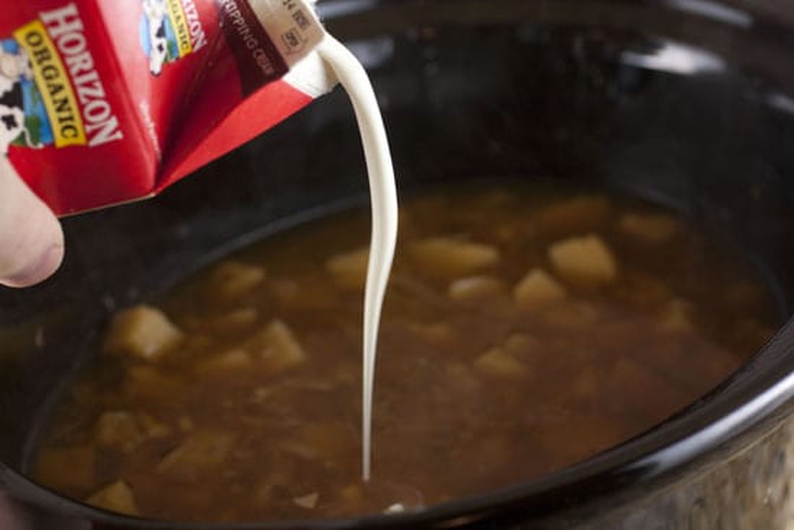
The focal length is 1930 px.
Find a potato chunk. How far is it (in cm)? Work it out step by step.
Position in the image: (452, 256)
Opposite edges: (410, 256), (498, 257)
Size in pixels = √((498 − 410)² + (257 − 256)²) = 88 px
True size ≈ 3.1 cm
Distance = focal length × true size / size in pixels = 1930 × 3.1 / 88 = 68.0 cm
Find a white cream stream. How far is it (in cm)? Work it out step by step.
Position in the image: (378, 217)
Opposite edges: (335, 39), (370, 472)
Size in pixels = √((370 − 335)² + (472 − 39)²) = 434 px
True size ≈ 12.6 cm
Distance = focal length × true size / size in pixels = 1930 × 12.6 / 434 = 56.0 cm
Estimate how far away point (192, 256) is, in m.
0.698
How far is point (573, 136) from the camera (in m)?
0.714
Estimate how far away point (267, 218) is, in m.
0.710
